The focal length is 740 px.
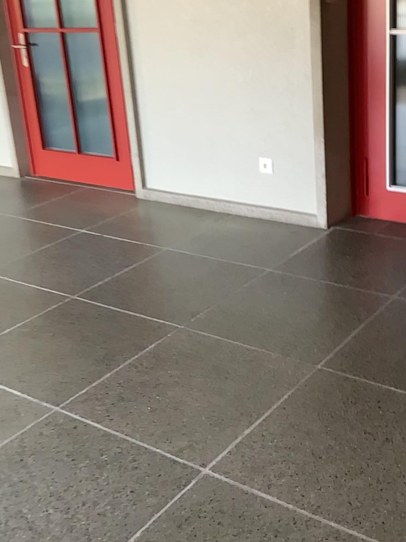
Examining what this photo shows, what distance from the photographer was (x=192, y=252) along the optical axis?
3989mm

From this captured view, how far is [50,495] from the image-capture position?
2.29 metres

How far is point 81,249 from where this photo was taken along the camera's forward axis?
13.7 ft

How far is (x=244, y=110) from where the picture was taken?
4.27 meters

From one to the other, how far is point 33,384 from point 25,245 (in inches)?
61.8

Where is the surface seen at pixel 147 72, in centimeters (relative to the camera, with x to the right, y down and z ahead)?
(-36, -126, 464)

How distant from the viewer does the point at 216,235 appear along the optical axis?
4.21 meters

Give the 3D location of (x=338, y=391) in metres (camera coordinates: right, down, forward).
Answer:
(0.48, 0.42, 2.64)

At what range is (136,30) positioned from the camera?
14.9 feet

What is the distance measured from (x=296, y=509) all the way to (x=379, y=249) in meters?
1.98

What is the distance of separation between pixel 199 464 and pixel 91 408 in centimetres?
52

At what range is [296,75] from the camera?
3966mm

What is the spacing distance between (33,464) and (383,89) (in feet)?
8.83

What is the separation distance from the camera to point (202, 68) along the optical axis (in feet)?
14.3

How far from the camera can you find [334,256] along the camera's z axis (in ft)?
12.4

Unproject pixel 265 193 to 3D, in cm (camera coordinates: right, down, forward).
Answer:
(37, -46, 439)

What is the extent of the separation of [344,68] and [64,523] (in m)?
2.81
